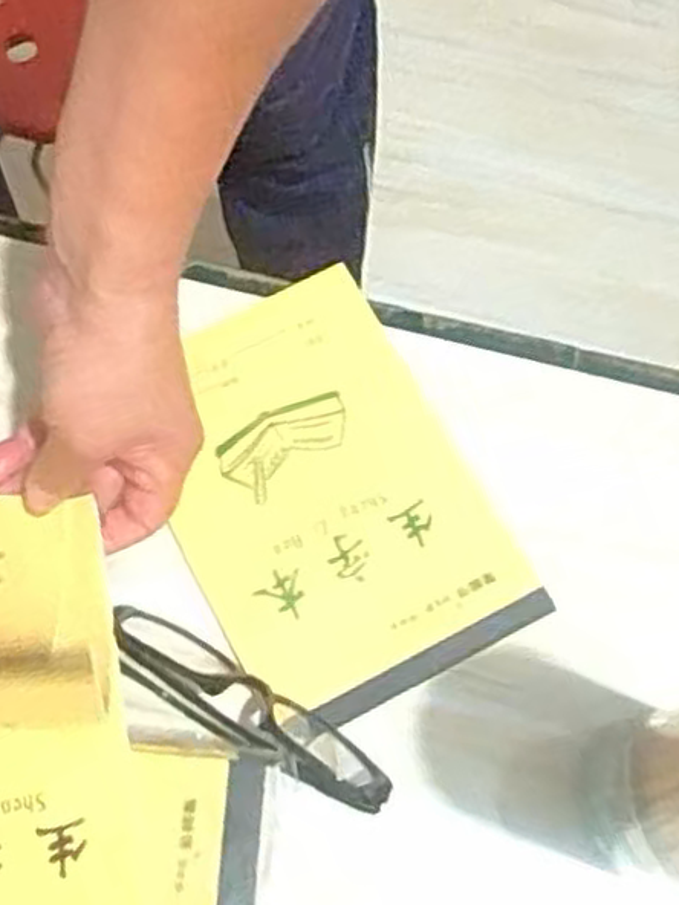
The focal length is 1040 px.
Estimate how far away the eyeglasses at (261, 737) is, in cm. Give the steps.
Endpoints: (113, 623), (386, 803)
Actual size ~ 13.2 cm
Size in the image = sqrt((386 - 113)**2 + (803 - 623)**2) = 327 px
Depth = focal length * actual size / size in the image = 1040 * 13.2 / 327 = 42.0 cm
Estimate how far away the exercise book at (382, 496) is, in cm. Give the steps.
Endpoints: (224, 318), (420, 681)
Actual size ~ 18.3 cm
Size in the image = sqrt((420 - 224)**2 + (681 - 318)**2) = 413 px
Depth = focal length * actual size / size in the image = 1040 * 18.3 / 413 = 46.1 cm
